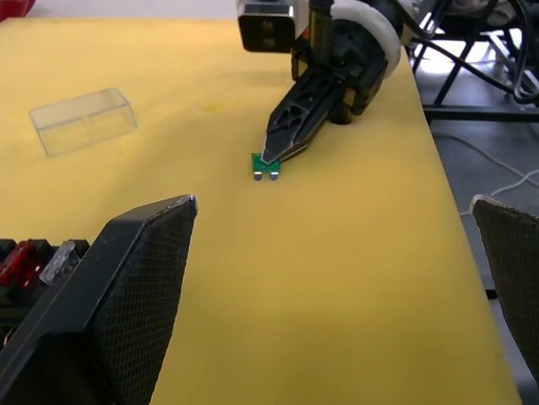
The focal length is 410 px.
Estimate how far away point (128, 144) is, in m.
0.297
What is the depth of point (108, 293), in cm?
6.1
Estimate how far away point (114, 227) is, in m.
0.075
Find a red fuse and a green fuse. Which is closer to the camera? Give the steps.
Red fuse: pixel (22, 265), depth: about 16.8 cm
Green fuse: pixel (260, 167), depth: about 26.2 cm
Compare the depths: 16.8 < 26.2
Closer: red fuse
